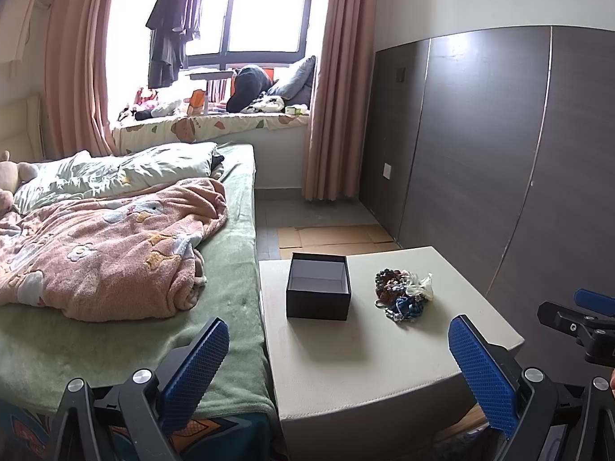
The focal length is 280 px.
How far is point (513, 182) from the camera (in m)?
0.796
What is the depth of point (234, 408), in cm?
29.1
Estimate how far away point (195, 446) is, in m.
0.241
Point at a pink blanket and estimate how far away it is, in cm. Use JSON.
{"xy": [112, 272], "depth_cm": 36.7}
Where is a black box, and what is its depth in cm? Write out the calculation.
Position in the image: (318, 282)
Opposite edges: (287, 285), (350, 288)
Size in the image = sqrt((350 - 287)**2 + (288 - 285)**2) = 63 px
True size ~ 10.6 cm
Depth = focal length * true size / size in the image = 280 * 10.6 / 63 = 47.1 cm
